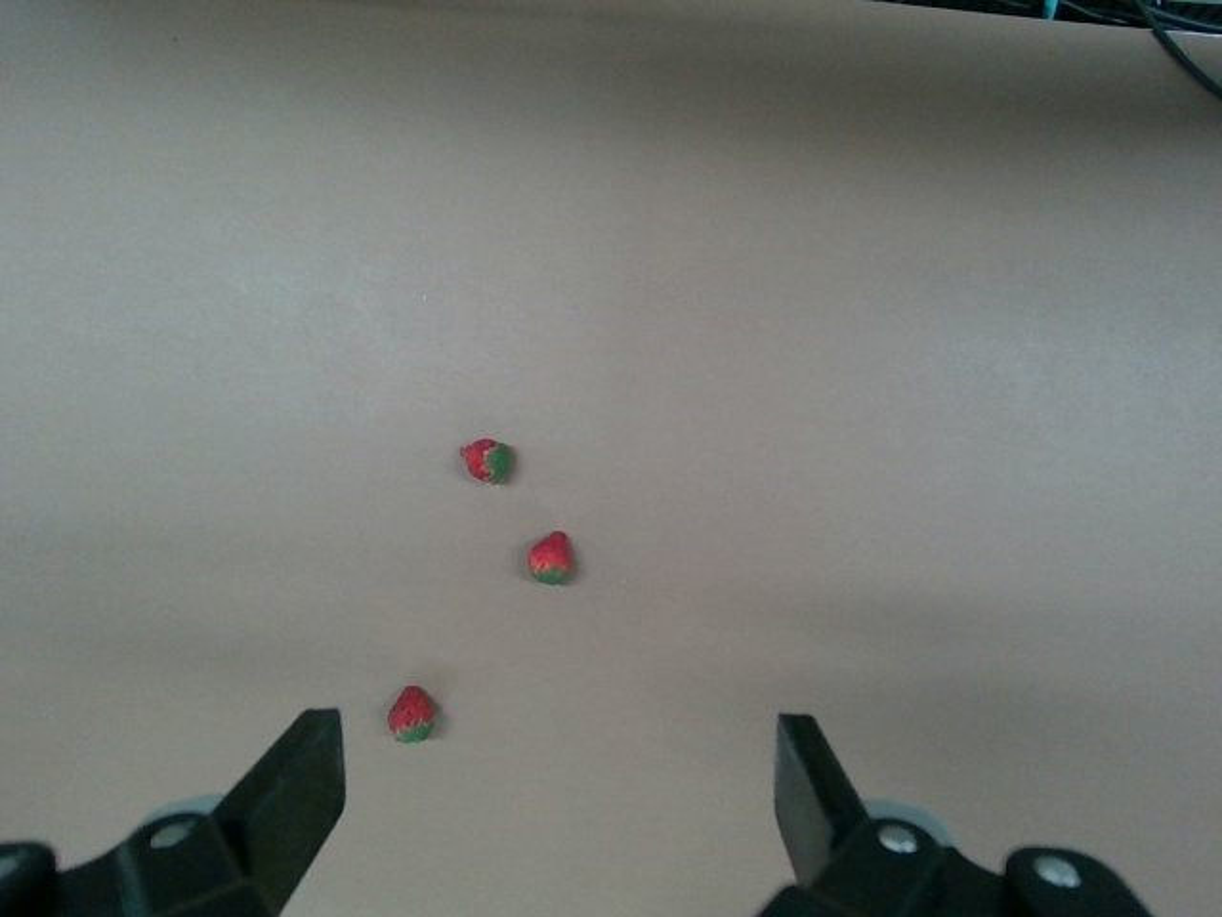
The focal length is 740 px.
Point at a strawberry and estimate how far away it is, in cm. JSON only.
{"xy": [548, 558], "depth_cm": 52.8}
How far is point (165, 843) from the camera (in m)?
0.103
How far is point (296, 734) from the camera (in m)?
0.136
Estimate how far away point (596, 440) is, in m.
0.546
